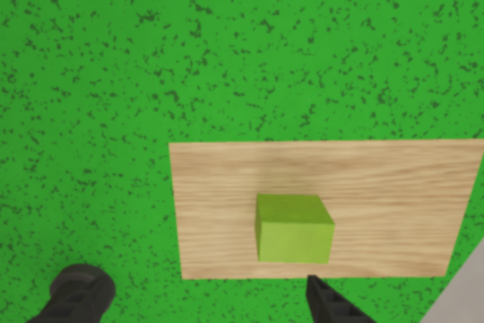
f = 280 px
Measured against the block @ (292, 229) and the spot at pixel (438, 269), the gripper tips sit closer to the block @ (292, 229).
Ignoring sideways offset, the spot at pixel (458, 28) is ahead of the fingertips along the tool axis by 23.2 cm.
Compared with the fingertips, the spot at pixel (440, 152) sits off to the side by 27.0 cm to the right.
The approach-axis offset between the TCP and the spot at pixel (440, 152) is 23.5 cm.
